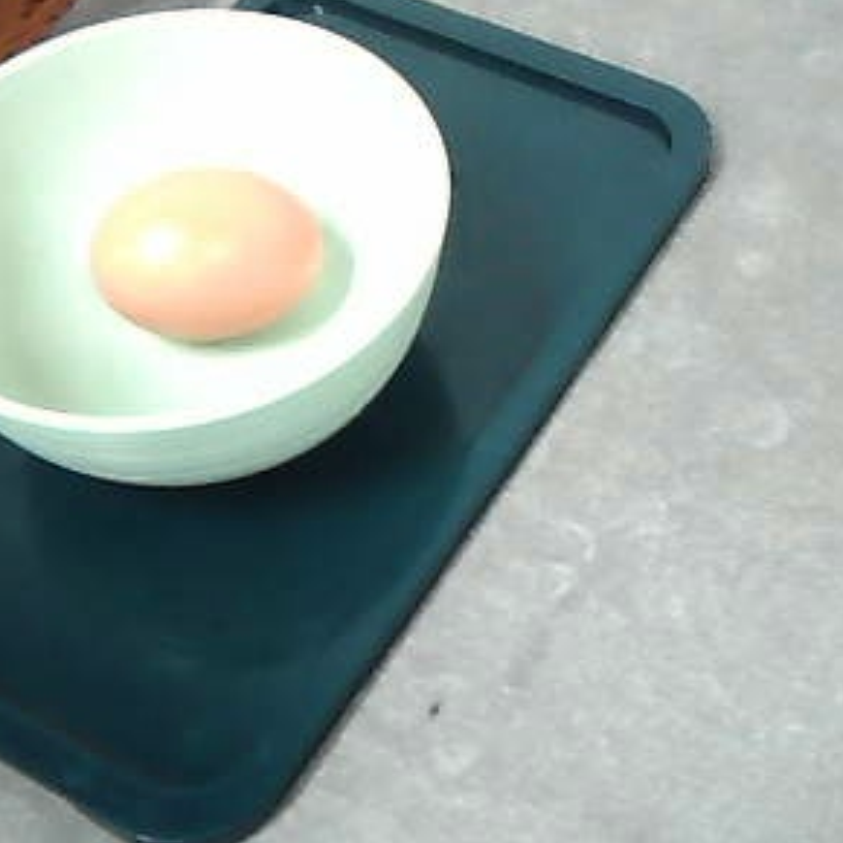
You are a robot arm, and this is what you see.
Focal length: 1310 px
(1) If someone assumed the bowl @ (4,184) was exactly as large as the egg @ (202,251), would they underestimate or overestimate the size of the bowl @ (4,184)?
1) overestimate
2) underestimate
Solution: 2
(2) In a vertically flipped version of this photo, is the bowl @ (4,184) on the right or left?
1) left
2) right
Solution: 1
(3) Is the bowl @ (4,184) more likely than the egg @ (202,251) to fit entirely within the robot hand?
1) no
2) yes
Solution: 1
